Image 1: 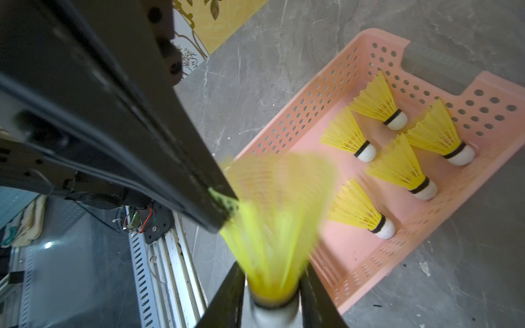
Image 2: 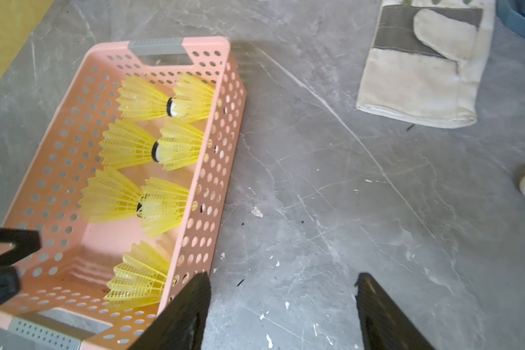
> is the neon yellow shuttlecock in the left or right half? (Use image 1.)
right
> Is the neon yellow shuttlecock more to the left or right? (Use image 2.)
left
